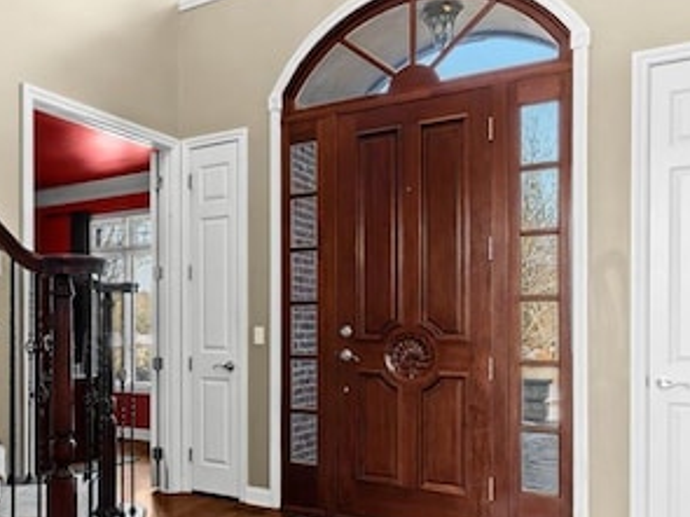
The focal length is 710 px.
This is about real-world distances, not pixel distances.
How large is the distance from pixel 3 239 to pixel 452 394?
2.49 metres

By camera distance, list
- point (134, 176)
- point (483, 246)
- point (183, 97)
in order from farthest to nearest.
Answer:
point (134, 176) > point (183, 97) > point (483, 246)

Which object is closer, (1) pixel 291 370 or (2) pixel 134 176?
(1) pixel 291 370

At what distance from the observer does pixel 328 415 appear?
4.20 m

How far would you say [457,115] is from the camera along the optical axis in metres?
4.02

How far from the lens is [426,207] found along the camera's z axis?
4.06 meters

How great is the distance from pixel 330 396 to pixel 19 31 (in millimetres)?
2638

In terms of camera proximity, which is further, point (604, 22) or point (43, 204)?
point (43, 204)

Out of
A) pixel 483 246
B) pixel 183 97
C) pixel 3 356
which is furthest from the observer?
pixel 183 97

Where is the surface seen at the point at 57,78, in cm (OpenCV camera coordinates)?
(-159, -98, 379)

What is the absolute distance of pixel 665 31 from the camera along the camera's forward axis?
370 centimetres

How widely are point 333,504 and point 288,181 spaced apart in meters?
1.97

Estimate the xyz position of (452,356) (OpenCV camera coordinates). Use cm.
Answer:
(55, 54, 391)

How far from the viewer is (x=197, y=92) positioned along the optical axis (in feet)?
15.7

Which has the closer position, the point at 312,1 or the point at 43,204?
the point at 312,1

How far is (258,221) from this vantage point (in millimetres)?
4489

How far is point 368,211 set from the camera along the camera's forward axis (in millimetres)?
4212

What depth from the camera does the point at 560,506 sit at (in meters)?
3.64

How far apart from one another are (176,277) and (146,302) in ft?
8.33

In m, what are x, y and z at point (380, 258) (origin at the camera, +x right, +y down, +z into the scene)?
(0.17, 0.01, 4.15)

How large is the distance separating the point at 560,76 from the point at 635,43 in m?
0.34

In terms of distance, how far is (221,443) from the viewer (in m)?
4.46

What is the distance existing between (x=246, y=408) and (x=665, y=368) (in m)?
2.30
